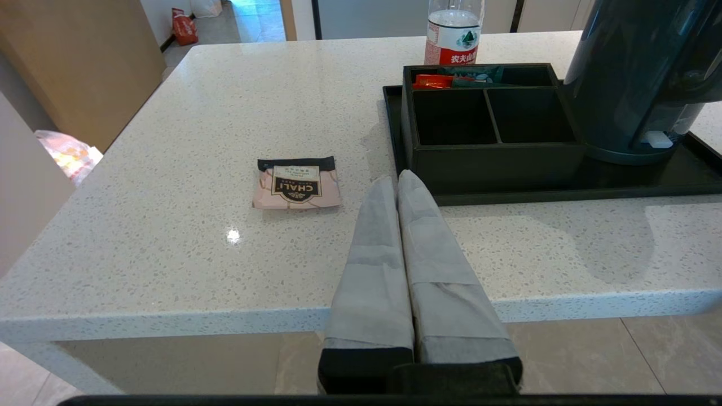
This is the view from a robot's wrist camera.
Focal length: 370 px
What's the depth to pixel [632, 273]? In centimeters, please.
31

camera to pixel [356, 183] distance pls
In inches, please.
16

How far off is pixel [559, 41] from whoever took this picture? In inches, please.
27

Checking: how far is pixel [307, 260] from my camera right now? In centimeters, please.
33

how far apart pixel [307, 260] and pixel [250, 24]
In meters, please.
3.72

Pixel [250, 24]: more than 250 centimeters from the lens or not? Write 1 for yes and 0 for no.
1

